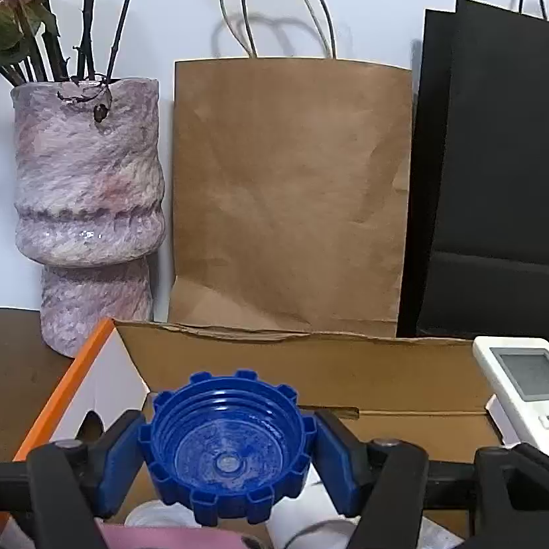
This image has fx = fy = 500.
Input: From the camera's view, is it untrue that the round blue-rimmed lid located at x=226, y=447 is not to the left of the white remote located at x=539, y=396?
Options: no | yes
Output: yes
Input: Rotate this picture by 180°. Which side is the white remote located at x=539, y=396 on relative to the round blue-rimmed lid located at x=226, y=447, right or left?
Options: left | right
Output: left
